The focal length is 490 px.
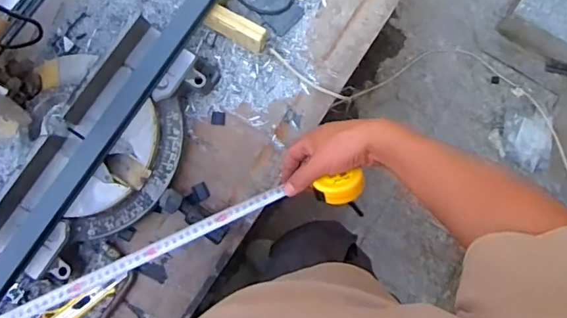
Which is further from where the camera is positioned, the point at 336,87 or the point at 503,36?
the point at 503,36

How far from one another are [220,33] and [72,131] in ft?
1.065

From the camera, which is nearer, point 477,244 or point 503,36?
point 477,244

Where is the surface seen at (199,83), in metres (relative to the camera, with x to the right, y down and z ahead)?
(-0.153, -0.139, 0.886)

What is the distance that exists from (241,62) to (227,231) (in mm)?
321

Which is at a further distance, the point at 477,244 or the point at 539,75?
the point at 539,75

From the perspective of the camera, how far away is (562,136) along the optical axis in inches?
63.68

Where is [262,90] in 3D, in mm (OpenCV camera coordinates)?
(-42, -133, 944)

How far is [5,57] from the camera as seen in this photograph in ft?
2.887

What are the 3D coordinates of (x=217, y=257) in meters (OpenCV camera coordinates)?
(-0.122, 0.177, 0.924)

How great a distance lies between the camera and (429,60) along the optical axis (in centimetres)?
164.1

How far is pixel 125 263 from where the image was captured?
641mm

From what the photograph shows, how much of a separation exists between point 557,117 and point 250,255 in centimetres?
108.7

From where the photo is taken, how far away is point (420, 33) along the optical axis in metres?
1.653

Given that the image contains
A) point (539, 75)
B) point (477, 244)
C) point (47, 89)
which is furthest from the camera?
point (539, 75)

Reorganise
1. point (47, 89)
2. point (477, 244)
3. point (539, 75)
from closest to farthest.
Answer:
point (477, 244)
point (47, 89)
point (539, 75)

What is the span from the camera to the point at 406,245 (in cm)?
164.1

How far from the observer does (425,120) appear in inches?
63.61

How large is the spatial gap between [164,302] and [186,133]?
310 mm

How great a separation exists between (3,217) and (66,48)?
32.7 centimetres

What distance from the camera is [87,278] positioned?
24.86 inches

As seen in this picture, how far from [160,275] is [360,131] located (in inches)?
20.12

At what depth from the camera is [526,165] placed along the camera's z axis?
163.0 centimetres
